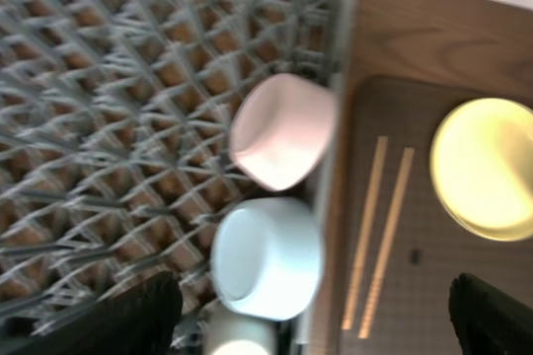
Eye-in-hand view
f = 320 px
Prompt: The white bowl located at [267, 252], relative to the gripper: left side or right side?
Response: left

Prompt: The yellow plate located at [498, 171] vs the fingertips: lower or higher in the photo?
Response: higher

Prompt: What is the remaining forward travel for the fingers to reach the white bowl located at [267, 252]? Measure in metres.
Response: 0.136

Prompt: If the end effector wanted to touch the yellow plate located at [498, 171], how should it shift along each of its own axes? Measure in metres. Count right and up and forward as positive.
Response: 0.250, -0.106, 0.316

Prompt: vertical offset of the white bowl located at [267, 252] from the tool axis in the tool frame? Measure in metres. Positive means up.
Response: -0.097

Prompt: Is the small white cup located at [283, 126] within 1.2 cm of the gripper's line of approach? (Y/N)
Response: N

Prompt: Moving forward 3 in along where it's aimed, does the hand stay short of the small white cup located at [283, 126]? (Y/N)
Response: Y

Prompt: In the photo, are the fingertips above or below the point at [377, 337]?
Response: above

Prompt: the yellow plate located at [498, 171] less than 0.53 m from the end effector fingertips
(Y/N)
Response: Y

